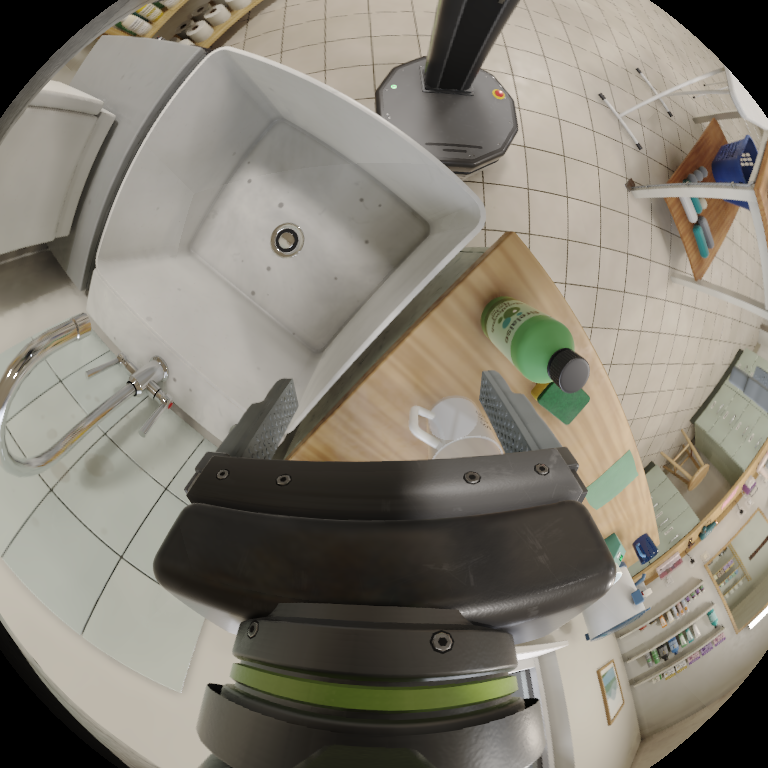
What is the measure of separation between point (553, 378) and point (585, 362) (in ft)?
0.11

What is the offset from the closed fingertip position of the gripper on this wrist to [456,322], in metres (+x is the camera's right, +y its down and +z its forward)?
(0.097, -0.087, 0.207)

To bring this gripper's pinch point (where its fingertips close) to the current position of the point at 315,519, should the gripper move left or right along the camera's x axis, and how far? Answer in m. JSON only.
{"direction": "left", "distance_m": 0.018}

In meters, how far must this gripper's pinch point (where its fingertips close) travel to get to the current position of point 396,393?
0.26

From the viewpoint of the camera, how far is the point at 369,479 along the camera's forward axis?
7.0cm

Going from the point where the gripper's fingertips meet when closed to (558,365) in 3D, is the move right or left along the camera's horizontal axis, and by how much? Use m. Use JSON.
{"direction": "right", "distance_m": 0.143}

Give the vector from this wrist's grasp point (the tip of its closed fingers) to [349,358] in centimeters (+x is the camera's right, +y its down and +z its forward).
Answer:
(-5.1, -4.0, 23.7)

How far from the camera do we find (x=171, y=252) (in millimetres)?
524

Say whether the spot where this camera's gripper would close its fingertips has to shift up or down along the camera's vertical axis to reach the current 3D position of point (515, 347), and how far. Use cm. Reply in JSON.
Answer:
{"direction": "up", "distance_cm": 3.9}

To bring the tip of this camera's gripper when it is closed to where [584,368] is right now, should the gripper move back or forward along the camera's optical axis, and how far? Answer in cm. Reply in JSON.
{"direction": "forward", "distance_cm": 3.1}

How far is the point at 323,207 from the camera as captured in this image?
22.01 inches

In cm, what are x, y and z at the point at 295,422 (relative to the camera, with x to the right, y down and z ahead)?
(-14.9, 6.5, 45.5)

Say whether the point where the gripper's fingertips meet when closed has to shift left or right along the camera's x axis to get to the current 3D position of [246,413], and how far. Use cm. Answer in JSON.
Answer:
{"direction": "left", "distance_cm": 6.9}

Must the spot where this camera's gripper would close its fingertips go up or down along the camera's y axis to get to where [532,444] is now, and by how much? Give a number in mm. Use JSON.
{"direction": "down", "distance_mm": 20}

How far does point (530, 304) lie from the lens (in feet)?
1.16

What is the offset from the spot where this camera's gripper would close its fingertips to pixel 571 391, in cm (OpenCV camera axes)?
(16.0, 0.3, 4.2)

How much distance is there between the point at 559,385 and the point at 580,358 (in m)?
0.03

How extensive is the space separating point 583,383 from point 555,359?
34 millimetres

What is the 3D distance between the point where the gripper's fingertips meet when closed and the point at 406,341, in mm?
232

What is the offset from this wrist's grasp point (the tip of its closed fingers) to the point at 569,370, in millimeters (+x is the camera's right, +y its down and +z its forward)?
(151, -14, 33)
